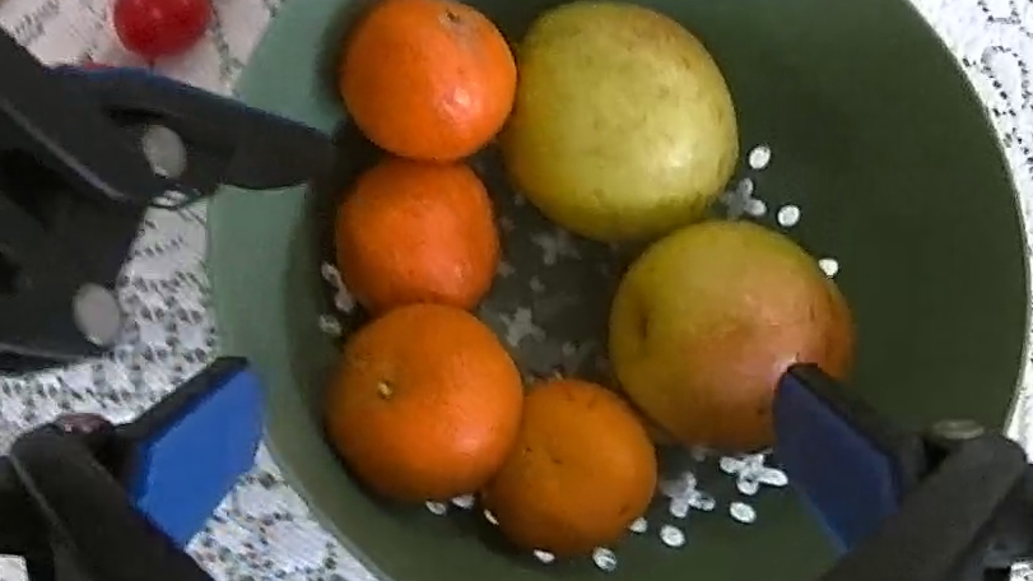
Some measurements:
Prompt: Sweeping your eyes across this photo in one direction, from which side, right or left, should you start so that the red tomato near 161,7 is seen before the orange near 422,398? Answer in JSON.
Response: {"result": "left"}

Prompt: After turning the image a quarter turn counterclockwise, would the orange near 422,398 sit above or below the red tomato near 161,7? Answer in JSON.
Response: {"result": "above"}

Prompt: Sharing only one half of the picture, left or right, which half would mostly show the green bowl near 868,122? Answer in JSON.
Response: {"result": "right"}

